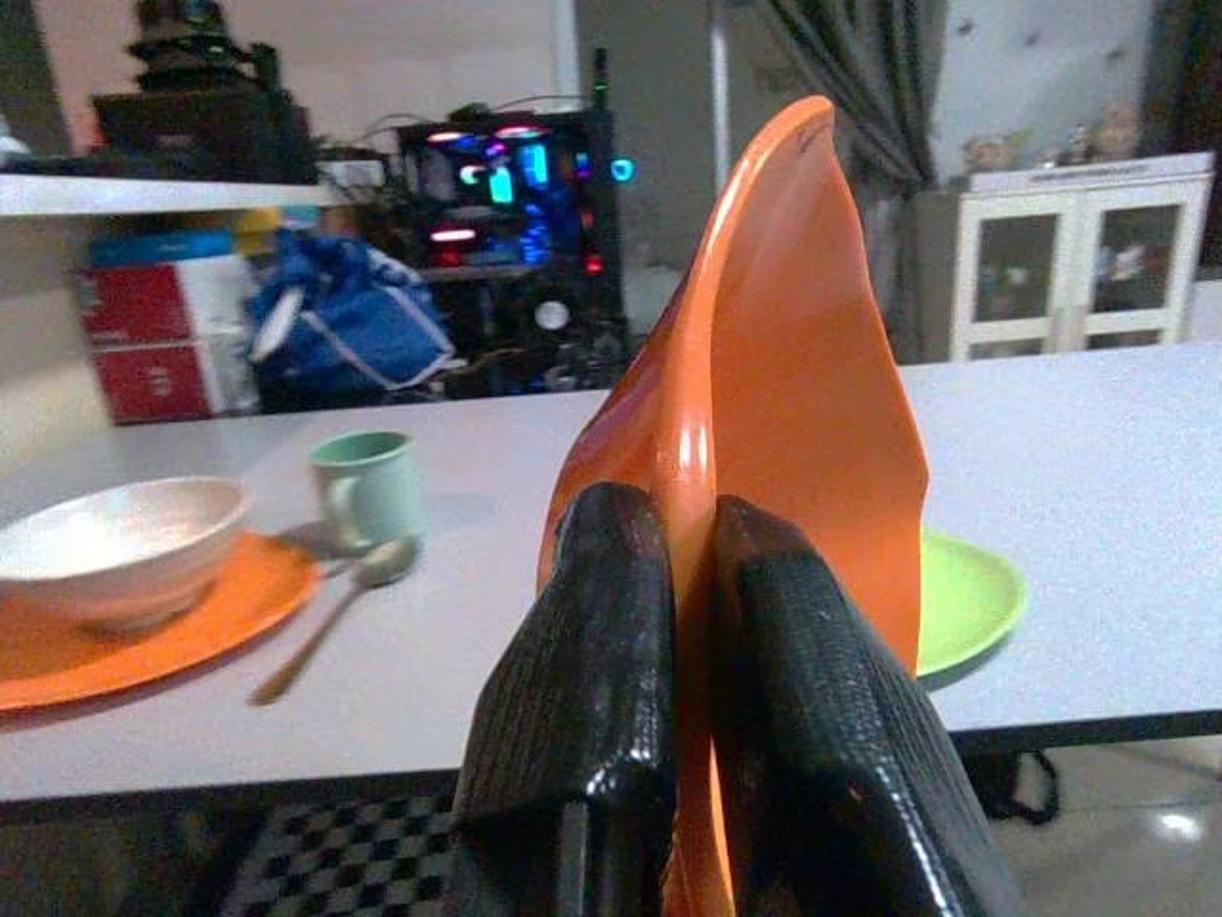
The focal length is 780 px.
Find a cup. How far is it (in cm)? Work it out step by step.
Location: (367, 478)
Edge pixels: (319, 500), (418, 478)
Apparent size = √((418 - 319)² + (500 - 478)²) = 101 px
Physical size ≈ 7.3 cm
Depth = focal length · physical size / apparent size = 780 · 7.3 / 101 = 56.4 cm
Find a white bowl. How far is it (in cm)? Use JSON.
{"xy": [121, 572], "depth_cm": 45.9}
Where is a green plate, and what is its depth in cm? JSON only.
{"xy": [974, 597], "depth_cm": 45.2}
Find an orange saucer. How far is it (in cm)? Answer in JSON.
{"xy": [58, 660], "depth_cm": 48.3}
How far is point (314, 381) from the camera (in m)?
1.088
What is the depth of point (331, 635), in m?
0.489
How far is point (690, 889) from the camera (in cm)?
8.0
